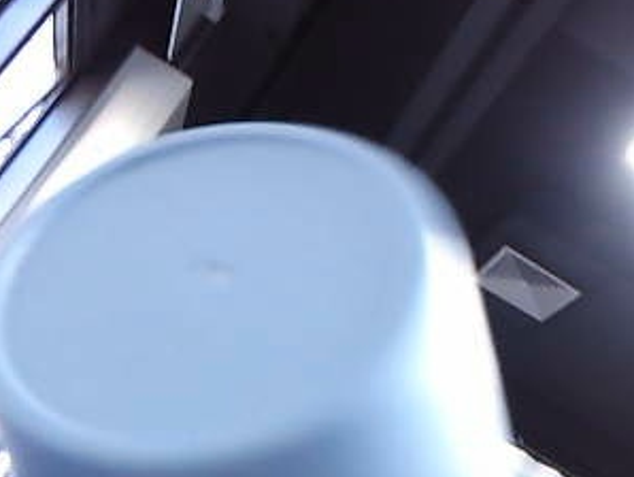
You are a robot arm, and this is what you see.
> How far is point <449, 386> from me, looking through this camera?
10.0 centimetres
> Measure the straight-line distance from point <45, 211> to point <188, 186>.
1.7 centimetres
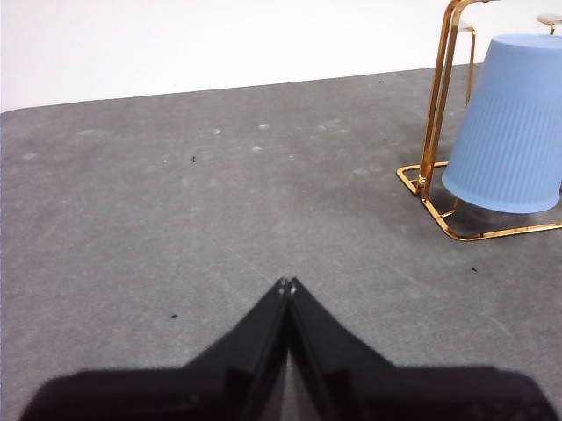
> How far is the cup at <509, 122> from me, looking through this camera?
25.9 centimetres
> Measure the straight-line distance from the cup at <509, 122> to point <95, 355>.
30.1 centimetres
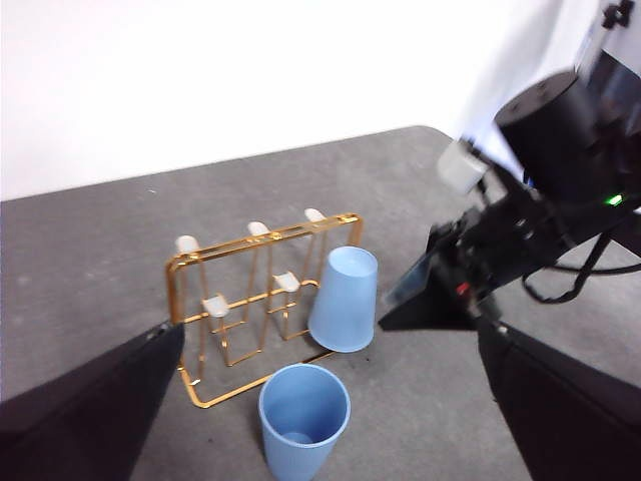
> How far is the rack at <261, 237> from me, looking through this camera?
48.8 centimetres
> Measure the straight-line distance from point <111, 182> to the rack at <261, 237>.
44.5 centimetres
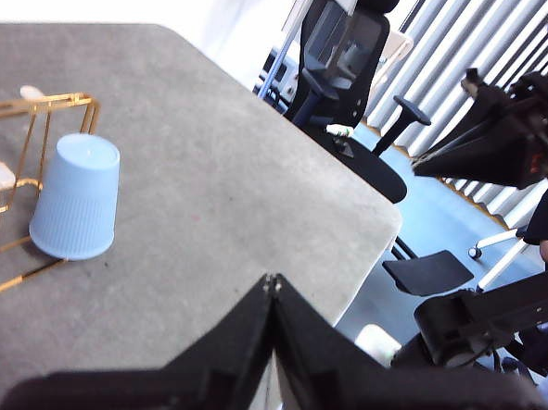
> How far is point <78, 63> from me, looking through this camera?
76.9 centimetres
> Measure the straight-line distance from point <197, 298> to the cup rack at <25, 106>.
27.8 centimetres
